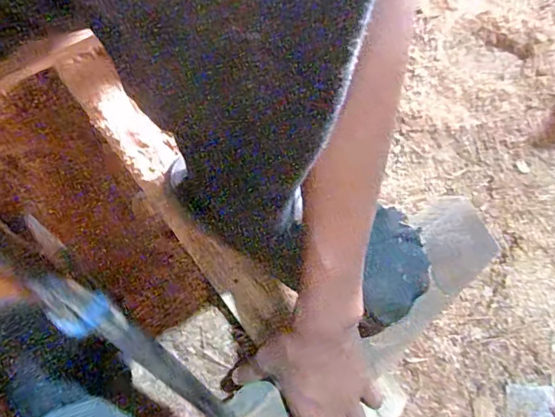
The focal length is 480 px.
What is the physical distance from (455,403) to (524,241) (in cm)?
19.0

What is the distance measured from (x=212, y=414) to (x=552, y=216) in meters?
0.427

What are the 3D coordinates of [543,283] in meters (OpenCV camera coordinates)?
(0.276, 0.078, 0.517)

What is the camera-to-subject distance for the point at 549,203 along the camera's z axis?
1.838ft

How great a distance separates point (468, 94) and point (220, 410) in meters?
0.449

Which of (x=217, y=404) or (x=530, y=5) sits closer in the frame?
(x=217, y=404)

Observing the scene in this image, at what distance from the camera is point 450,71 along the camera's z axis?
1.916 feet

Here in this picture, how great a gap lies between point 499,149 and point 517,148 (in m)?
0.020

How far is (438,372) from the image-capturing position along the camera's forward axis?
0.502 meters

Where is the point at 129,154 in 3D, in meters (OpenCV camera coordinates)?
(-0.155, -0.057, 0.495)

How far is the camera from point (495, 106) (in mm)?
569

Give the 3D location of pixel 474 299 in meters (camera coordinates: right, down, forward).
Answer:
(0.206, 0.096, 0.519)

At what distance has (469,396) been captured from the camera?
50.1 centimetres

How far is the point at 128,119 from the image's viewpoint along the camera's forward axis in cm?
49.9

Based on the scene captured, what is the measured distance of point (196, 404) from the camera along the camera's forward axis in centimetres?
48.5

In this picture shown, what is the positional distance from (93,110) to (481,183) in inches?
17.29

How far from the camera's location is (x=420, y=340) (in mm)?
510

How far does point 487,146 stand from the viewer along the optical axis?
0.564 meters

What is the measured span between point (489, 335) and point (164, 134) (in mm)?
398

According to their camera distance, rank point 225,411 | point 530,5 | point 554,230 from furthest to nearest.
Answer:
point 530,5 → point 554,230 → point 225,411

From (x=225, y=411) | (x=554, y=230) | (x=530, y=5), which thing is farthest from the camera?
(x=530, y=5)

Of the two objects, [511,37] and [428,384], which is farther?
[511,37]
